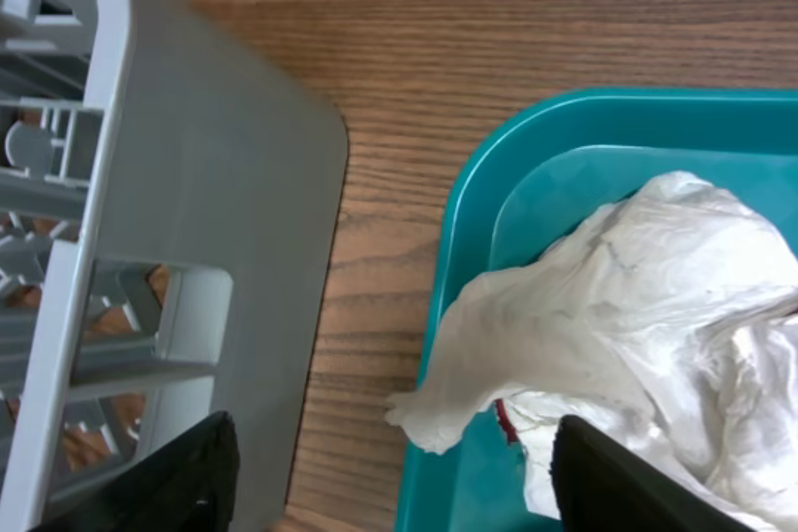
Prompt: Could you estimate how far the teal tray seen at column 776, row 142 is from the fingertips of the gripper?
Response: It's 15.0cm.

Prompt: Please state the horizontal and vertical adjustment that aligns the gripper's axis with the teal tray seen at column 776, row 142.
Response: Shift 11.9cm to the right and 4.4cm up.

